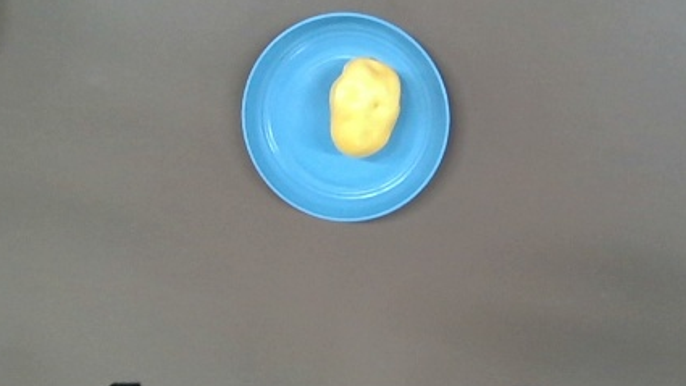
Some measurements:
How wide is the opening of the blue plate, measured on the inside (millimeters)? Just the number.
186

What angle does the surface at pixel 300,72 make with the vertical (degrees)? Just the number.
81

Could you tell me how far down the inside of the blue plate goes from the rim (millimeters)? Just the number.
13

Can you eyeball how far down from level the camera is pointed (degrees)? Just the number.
74

